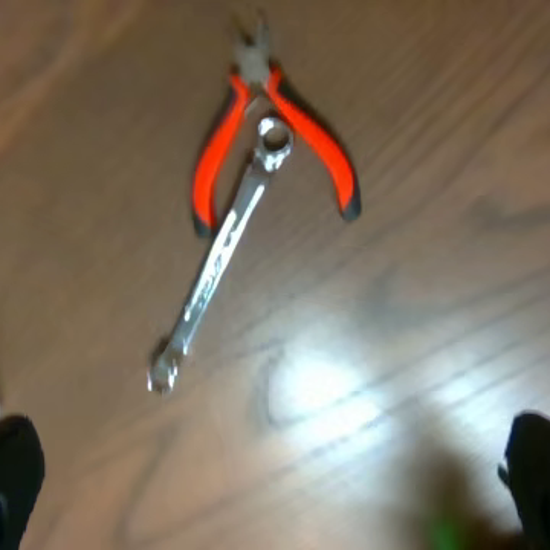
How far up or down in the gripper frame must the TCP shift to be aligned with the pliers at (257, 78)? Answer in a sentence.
Relative to where the jaws point in the wrist view, the pliers at (257, 78) is 5.7 centimetres up.

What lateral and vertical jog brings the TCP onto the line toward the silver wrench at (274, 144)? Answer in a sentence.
The in-plane displacement between the gripper axis and the silver wrench at (274, 144) amounts to 0.4 centimetres right and 2.6 centimetres up.

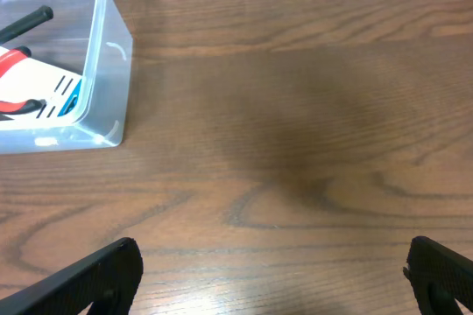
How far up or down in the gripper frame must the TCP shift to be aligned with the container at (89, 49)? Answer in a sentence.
Relative to where the jaws point in the wrist view, the container at (89, 49) is 5.3 centimetres up.

